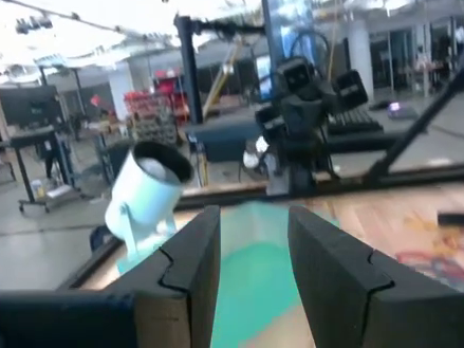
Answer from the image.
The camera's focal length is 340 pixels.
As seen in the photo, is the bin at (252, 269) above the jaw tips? No.
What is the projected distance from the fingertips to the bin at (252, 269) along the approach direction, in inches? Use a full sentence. The forward offset of the bin at (252, 269) from the gripper's fingertips along the approach axis is 9.3 inches.
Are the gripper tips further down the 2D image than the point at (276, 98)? Yes.
